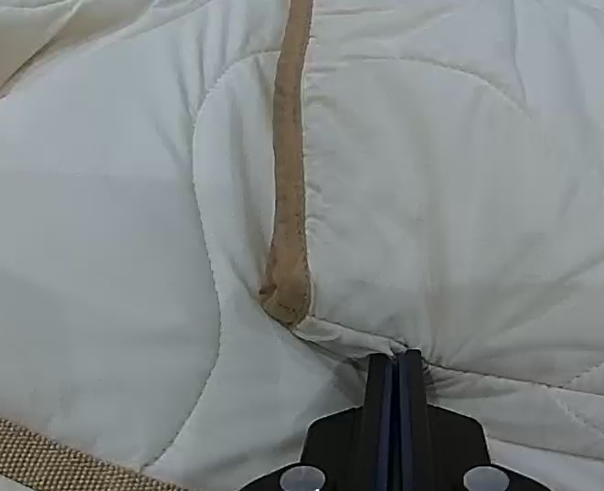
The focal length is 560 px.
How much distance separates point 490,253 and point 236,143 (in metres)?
0.063

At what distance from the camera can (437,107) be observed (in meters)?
0.127

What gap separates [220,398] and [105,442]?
0.079ft

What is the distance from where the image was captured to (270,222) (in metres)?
0.121

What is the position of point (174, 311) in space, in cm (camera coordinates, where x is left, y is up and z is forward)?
(2.6, -1.3, 11.0)

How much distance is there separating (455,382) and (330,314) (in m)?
0.029

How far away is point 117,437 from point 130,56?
0.103 meters

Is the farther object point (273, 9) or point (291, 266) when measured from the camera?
point (273, 9)

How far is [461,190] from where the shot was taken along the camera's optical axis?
0.118 meters

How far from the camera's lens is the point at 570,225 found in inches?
4.49

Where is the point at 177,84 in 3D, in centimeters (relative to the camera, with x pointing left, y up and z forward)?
(3.4, 4.2, 14.2)

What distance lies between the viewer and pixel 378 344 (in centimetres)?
11.0

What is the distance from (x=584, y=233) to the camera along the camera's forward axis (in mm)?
114

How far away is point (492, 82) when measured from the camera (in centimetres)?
13.1

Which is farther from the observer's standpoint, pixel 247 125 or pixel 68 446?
pixel 247 125

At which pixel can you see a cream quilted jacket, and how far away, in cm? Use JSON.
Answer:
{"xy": [487, 144], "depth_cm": 12.2}

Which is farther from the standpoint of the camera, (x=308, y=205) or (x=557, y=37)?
(x=557, y=37)

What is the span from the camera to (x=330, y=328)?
0.111 m
